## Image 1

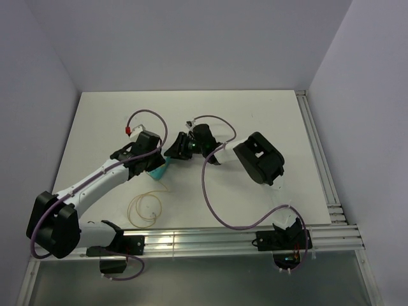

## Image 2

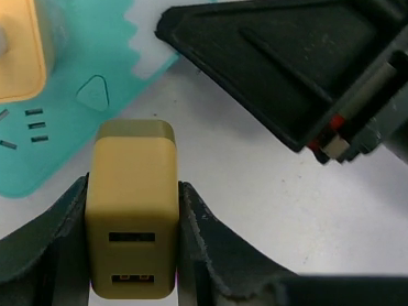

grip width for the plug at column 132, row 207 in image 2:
2.5 cm
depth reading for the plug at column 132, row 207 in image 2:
11.6 cm
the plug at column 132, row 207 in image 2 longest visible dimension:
5.5 cm
